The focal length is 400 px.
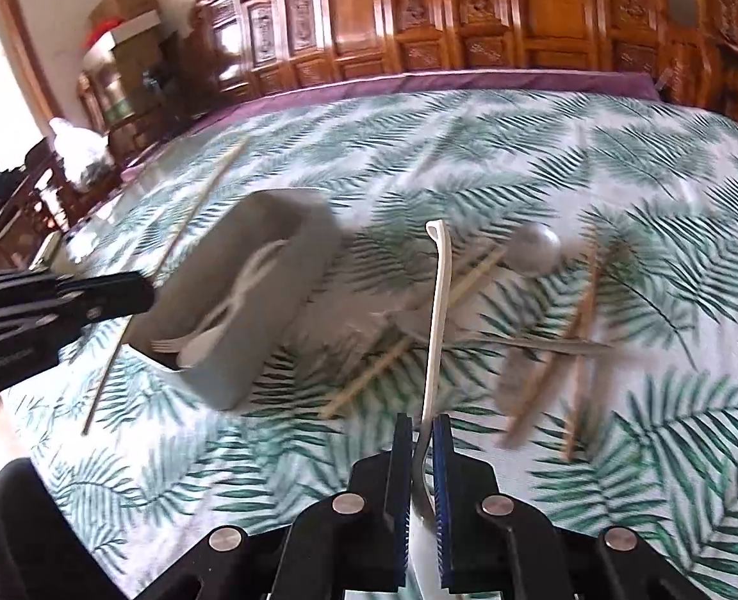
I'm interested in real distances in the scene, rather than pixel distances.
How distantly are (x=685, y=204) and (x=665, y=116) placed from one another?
26.3 cm

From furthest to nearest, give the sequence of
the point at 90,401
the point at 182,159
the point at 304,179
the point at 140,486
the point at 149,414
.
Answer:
the point at 182,159 → the point at 304,179 → the point at 90,401 → the point at 149,414 → the point at 140,486

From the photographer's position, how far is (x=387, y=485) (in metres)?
0.086

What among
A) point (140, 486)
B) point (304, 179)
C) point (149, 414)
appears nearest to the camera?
point (140, 486)

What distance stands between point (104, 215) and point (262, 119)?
17.46 inches

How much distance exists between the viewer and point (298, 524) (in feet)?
0.235

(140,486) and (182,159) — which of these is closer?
(140,486)

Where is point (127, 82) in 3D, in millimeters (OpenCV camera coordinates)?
(-1257, -1109, 1502)

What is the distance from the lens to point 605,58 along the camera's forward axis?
0.873 meters

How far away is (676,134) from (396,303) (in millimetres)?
473

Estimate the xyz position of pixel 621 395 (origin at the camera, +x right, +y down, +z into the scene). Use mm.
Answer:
(151, 57, 199)

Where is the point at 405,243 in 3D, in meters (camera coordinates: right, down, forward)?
(0.032, -0.051, 0.353)

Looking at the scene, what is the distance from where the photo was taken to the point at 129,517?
0.233 meters

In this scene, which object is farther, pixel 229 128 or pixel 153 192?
pixel 229 128

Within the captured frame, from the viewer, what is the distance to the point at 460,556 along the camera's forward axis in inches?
2.53

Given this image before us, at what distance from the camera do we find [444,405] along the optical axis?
233 mm

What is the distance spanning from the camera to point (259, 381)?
29.0cm

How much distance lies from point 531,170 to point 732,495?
0.362 meters

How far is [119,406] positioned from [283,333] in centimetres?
19.1

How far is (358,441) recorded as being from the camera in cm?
23.3

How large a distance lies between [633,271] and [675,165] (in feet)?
0.724

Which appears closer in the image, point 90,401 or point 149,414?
point 149,414

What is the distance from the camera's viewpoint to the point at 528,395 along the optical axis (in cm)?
21.9
